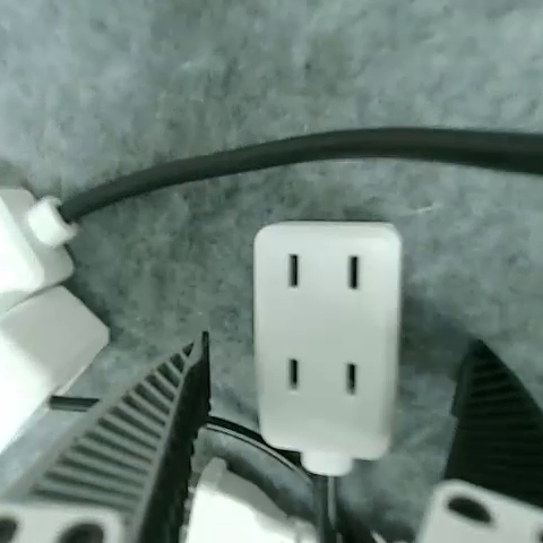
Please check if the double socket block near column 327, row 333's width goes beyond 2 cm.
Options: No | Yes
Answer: Yes
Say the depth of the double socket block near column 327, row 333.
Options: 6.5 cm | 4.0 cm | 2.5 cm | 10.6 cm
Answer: 10.6 cm
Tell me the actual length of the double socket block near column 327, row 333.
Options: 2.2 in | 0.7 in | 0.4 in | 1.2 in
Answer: 2.2 in
